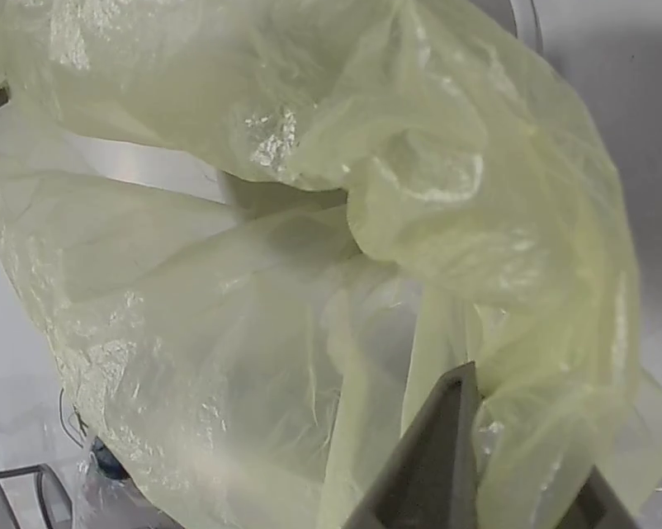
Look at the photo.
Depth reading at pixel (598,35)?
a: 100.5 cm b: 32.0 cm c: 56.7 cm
b

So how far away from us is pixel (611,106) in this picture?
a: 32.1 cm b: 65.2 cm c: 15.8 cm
a

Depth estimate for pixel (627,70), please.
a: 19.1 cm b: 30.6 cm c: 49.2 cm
b

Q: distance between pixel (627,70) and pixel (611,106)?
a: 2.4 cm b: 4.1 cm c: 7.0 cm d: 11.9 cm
b

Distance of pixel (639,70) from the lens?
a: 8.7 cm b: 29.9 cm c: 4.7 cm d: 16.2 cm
b

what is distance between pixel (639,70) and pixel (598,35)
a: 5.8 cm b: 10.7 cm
a

